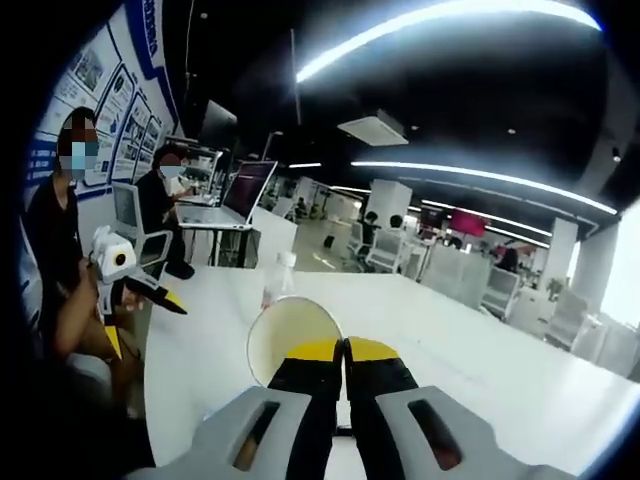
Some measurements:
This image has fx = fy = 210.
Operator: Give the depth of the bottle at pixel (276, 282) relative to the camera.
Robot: 1.1 feet.
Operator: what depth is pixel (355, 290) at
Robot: 2.6 feet.
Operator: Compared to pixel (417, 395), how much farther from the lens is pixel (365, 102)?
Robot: 8.9 feet.
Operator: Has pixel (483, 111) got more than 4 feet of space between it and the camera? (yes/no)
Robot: Yes.
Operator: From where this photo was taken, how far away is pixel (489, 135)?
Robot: 7.5 feet.
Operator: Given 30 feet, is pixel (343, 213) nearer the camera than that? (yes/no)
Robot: Yes.
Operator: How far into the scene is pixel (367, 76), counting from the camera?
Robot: 6.9 feet.
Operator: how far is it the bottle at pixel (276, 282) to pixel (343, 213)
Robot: 17.3 feet.
